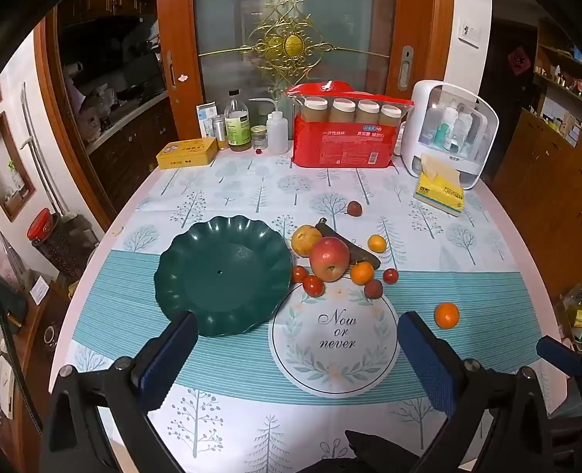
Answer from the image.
camera distance: the spot at (298, 294) less than the spot at (391, 246)? (yes/no)
Answer:
Yes.
What depth does the camera see the spot at (215, 119) at?
Answer:
The camera is 653 millimetres from the spot at (215, 119).
More than 500 millimetres between the camera and the spot at (428, 414)? (yes/no)
Answer:
No.
Camera-wise, the spot at (435, 240) or the spot at (171, 287), which is closer?
Answer:
The nearer one is the spot at (171, 287).
distance camera the spot at (244, 52)
Answer:
I'd say 568 millimetres.
How far is the spot at (298, 294) away from the spot at (435, 240)?
Answer:
About 325 millimetres apart.
